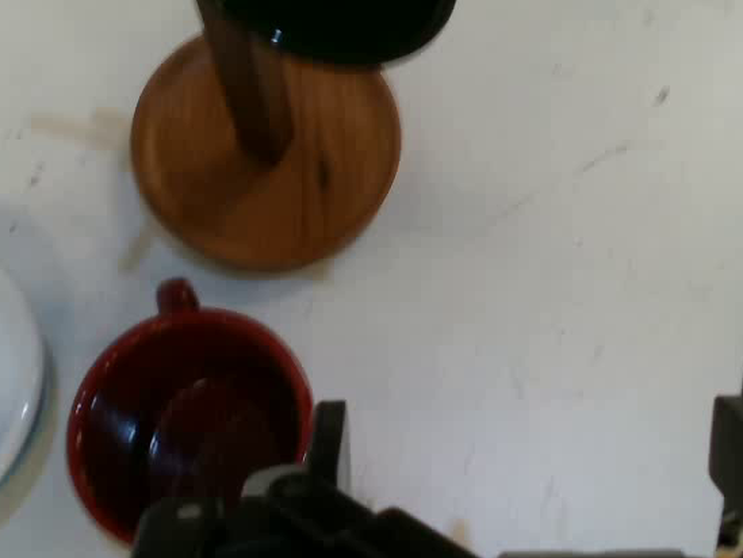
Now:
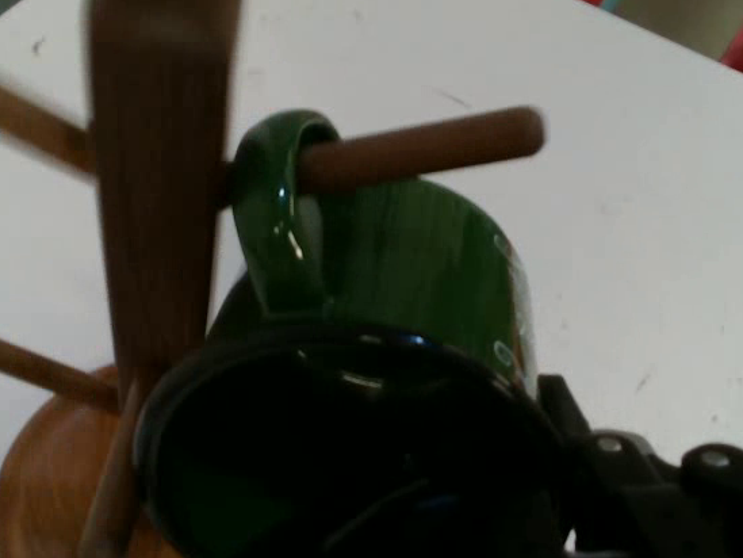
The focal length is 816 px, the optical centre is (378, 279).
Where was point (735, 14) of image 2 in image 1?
out of view
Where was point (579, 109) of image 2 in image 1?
out of view
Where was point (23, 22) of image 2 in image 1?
out of view
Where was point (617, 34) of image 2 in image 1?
out of view
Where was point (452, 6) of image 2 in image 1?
out of view
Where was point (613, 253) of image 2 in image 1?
out of view
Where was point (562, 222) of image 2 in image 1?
out of view
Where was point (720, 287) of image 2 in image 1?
out of view
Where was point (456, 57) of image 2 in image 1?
out of view
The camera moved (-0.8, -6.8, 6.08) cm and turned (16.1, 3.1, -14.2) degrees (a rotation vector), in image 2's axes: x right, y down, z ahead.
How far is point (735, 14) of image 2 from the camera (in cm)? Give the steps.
In image 1: out of view, so can't triangulate
Estimated depth ≈ 162.5 cm
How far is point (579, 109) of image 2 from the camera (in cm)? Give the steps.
In image 1: out of view, so can't triangulate
Estimated depth ≈ 59.4 cm
